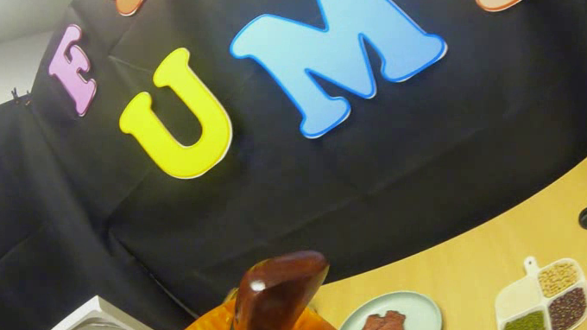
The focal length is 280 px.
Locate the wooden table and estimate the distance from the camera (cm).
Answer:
[478, 267], 39.1 cm

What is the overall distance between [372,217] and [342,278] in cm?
21.7

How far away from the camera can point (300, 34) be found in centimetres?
46.7

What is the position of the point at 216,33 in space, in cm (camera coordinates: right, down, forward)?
(-15.2, -32.0, 51.1)

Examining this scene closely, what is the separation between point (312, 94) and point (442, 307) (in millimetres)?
501

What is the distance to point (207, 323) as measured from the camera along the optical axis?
99mm

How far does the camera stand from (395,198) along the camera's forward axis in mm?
538

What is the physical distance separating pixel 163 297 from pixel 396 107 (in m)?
1.02

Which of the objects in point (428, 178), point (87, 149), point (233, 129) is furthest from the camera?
point (87, 149)

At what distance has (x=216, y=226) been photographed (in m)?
0.69

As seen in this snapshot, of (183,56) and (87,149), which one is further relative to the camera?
(87,149)

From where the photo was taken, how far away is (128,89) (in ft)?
2.03

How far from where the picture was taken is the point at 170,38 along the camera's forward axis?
0.54m

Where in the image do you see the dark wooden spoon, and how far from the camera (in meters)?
(275, 295), 0.078 meters

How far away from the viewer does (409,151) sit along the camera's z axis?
1.621 ft

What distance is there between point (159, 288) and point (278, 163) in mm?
751

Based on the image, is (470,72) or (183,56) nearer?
(470,72)

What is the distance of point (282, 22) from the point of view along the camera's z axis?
466 millimetres

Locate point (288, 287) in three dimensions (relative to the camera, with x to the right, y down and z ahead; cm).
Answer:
(0.0, 4.3, 7.8)
